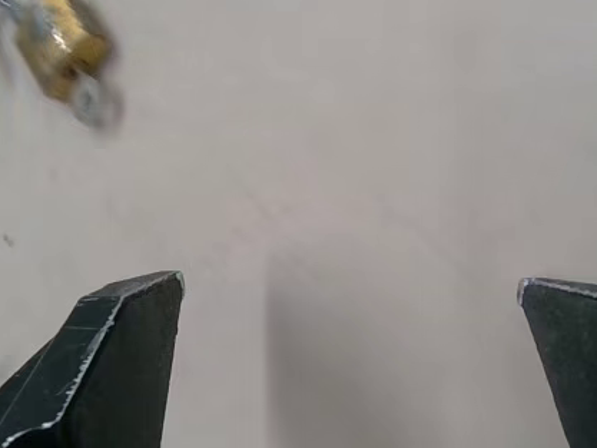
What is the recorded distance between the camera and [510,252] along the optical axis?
11.2 cm

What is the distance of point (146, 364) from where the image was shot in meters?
0.08

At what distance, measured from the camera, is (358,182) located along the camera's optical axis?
5.06 inches

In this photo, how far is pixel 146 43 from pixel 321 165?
63mm

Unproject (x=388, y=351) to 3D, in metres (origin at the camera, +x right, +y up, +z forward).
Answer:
(0.018, -0.026, 0.115)

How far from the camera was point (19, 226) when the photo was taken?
0.16 metres

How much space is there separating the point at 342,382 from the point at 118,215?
7.4cm

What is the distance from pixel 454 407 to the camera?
0.348 feet

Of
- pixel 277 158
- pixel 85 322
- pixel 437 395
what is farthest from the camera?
pixel 277 158

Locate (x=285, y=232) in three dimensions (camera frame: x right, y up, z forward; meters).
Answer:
(-0.003, -0.002, 0.131)

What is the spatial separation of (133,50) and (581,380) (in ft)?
0.44

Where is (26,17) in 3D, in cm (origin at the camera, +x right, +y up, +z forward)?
(-7.8, 5.9, 16.6)

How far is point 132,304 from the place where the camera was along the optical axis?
0.254 feet

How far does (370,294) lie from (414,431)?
0.096ft

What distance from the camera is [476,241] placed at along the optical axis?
0.379 ft

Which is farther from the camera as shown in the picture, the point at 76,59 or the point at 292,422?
the point at 76,59

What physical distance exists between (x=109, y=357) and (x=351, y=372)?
61mm

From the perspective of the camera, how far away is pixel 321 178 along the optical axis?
0.428 ft

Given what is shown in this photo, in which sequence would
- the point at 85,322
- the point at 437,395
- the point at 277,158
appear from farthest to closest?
the point at 277,158 > the point at 437,395 > the point at 85,322

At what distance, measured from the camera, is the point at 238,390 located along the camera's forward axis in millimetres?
122

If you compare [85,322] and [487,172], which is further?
[487,172]

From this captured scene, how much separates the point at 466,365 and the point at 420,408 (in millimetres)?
12
